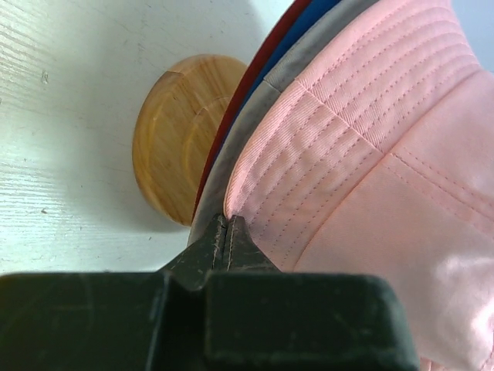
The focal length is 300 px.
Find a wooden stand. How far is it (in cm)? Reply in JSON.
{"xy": [174, 132], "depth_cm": 22.8}
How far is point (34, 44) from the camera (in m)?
0.16
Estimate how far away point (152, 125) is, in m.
0.21
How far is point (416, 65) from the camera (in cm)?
15.5
